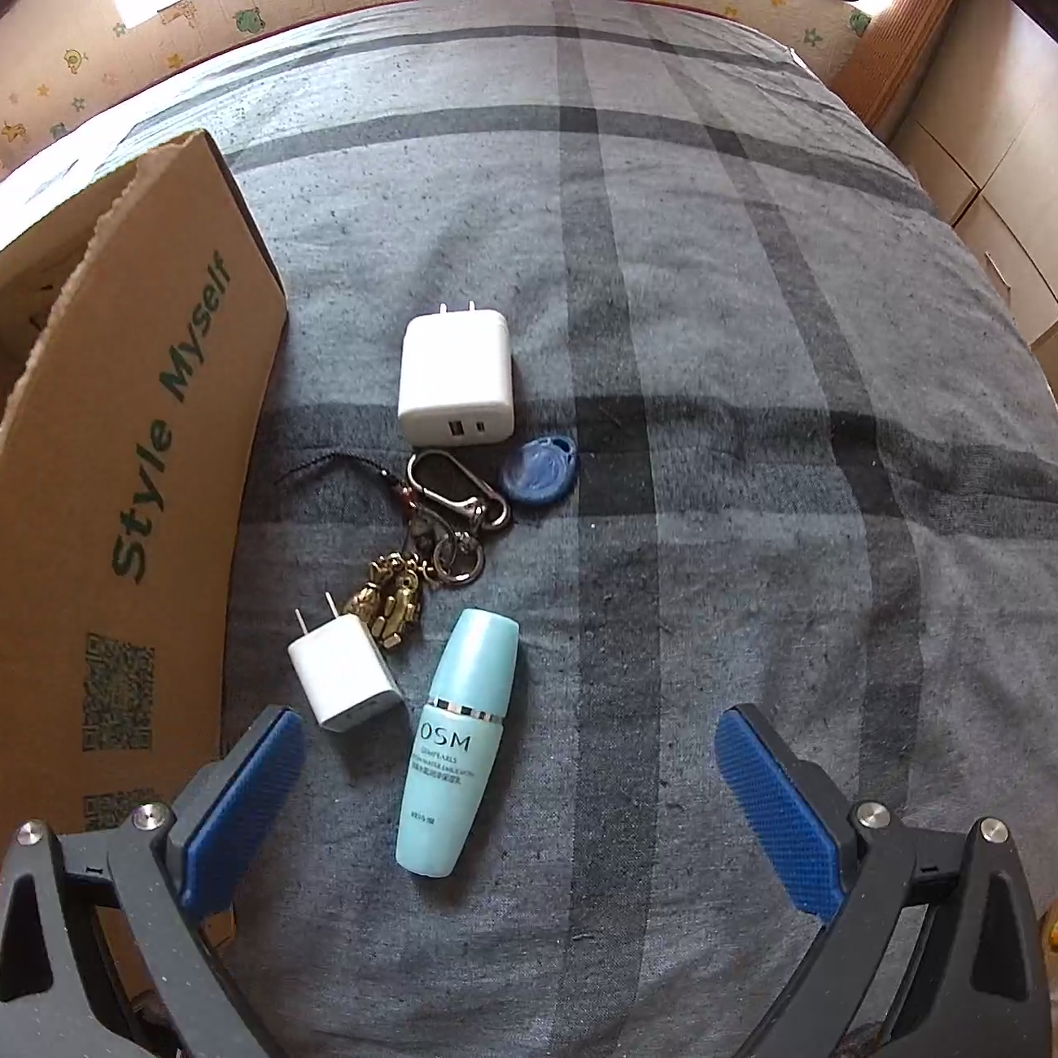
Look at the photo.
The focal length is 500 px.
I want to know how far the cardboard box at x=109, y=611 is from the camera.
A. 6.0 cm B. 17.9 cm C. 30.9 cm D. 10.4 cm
D
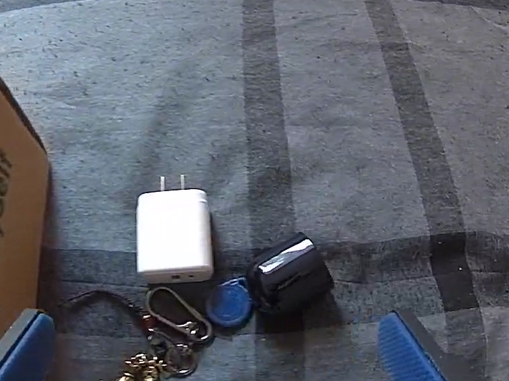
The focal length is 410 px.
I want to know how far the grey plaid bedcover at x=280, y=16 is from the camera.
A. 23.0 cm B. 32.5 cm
B
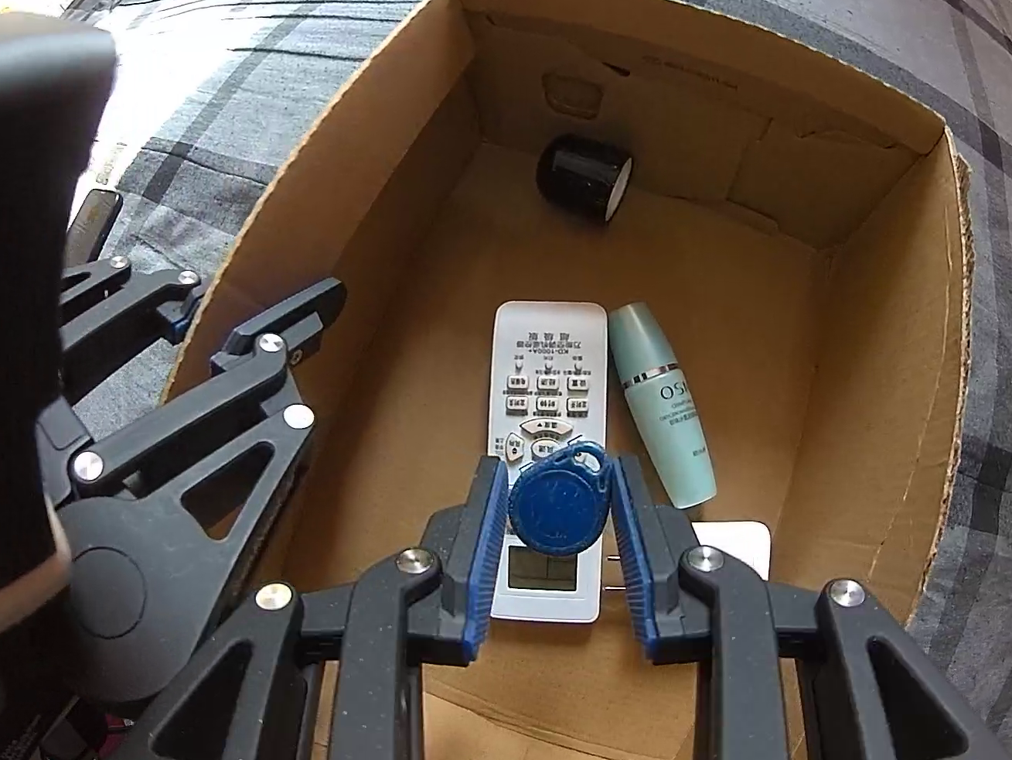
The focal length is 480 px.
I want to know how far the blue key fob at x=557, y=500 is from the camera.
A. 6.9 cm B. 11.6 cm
B
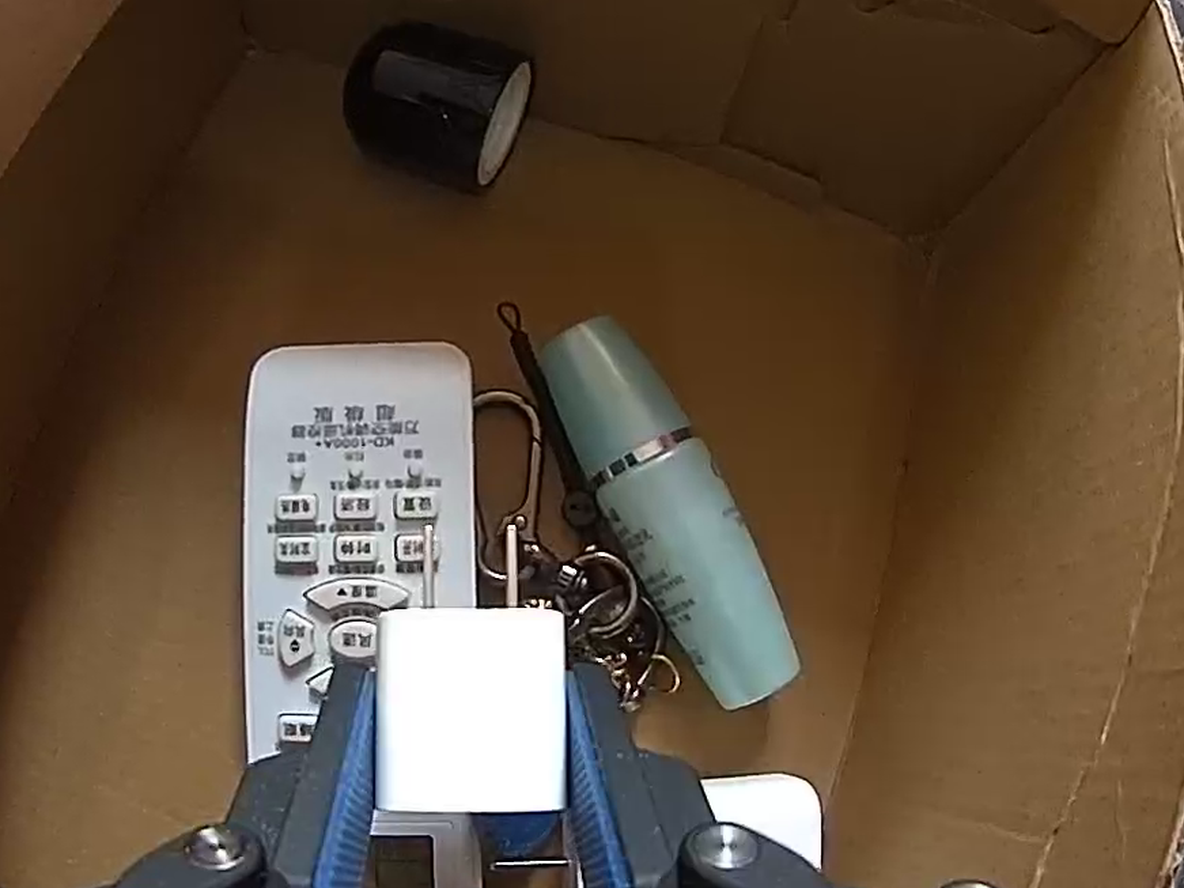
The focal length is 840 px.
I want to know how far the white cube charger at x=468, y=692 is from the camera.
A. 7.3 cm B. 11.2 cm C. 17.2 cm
B
